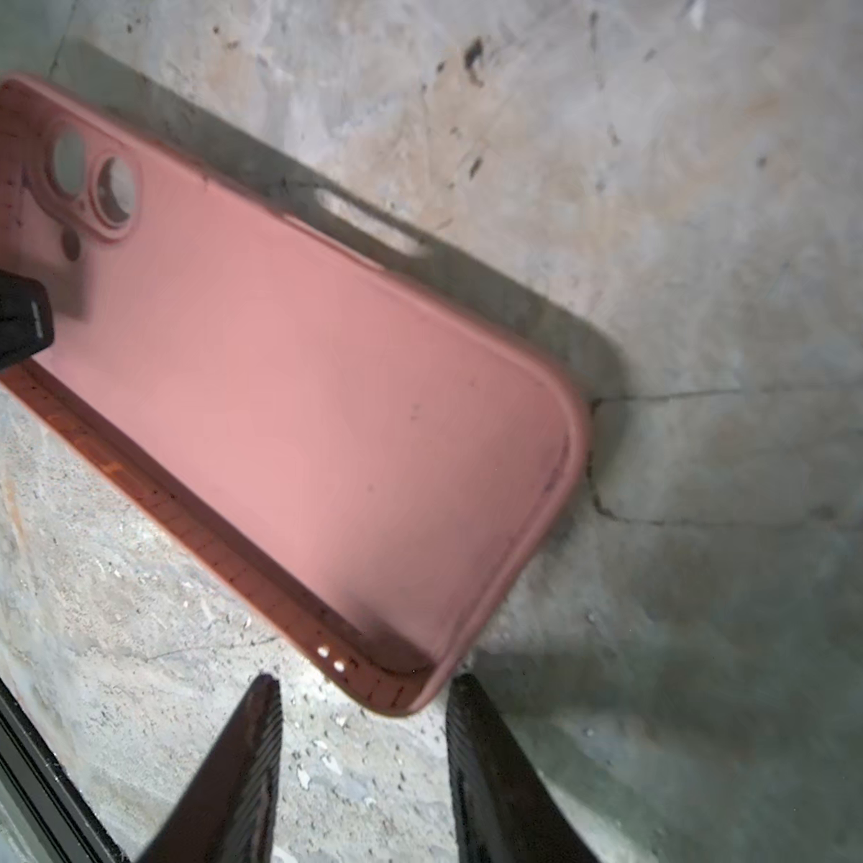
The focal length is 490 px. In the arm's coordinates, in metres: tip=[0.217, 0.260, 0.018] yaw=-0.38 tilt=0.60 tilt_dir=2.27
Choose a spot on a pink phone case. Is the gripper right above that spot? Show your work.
Pink phone case: pixel (349, 441)
Where the gripper would land: (368, 687)
Error right in the picture: about -0.006 m
Error up in the picture: about 0.047 m
Picture right, in the arm's axes = (cos(yaw), sin(yaw)) = (cos(-0.38), sin(-0.38)) = (0.929, -0.371)
Picture up, in the arm's axes = (-sin(yaw), cos(yaw)) = (0.371, 0.929)
Move = error right * picture right + error up * picture up = -0.006 * (0.929, -0.371) + 0.047 * (0.371, 0.929) = (0.012, 0.046) m
Goal = tip + move = (0.217, 0.260) + (0.012, 0.046) = (0.229, 0.306) m
Distance to move = sqrt(0.012^2 + 0.046^2) = 0.048 m
Lined up (within 0.02 m)? 0.048 >= 0.02, so no
